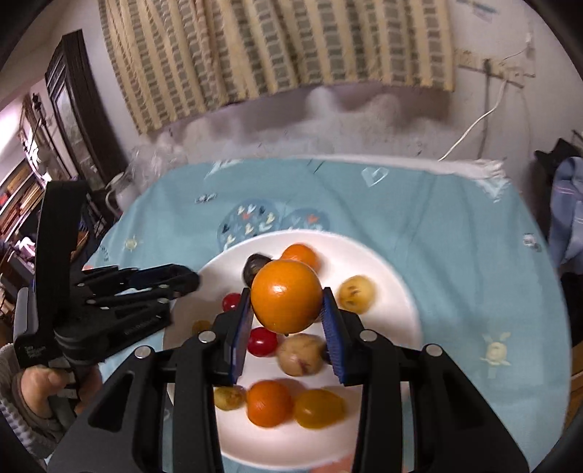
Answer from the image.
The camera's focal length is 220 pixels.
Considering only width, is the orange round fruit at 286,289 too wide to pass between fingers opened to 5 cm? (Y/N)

N.

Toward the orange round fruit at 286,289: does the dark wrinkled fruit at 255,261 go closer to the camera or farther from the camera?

closer

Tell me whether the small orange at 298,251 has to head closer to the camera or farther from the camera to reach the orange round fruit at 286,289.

closer

